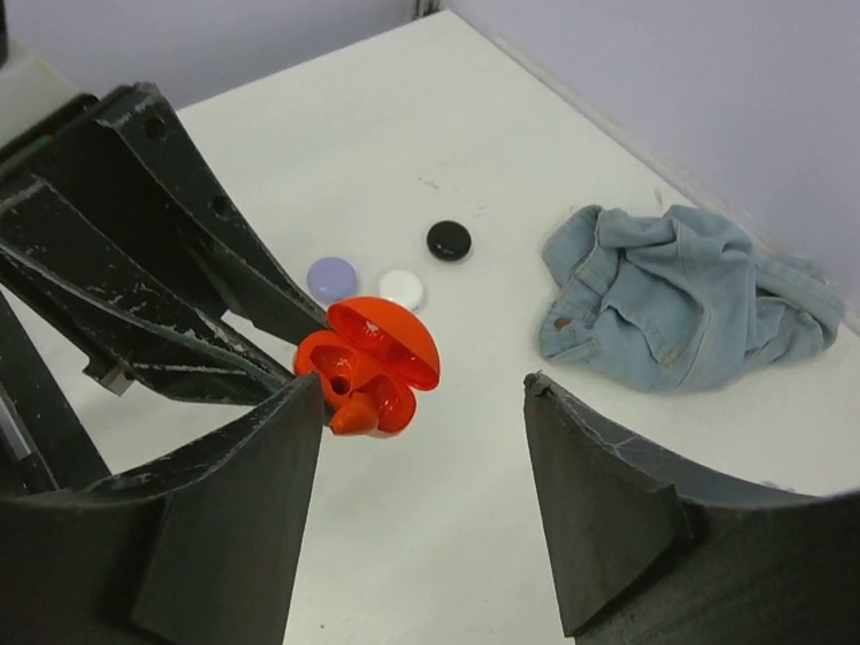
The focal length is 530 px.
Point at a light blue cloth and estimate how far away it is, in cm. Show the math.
Position in the image: (673, 303)
Edge pixels: (558, 298), (840, 298)
Span in pixels = 840 - 558 = 282 px
Actual span ~ 29.1 cm
Depth = focal length * actual span / span in pixels = 530 * 29.1 / 282 = 54.7 cm
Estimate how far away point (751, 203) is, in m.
0.628
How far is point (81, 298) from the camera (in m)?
0.171
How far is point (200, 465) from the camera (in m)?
0.082
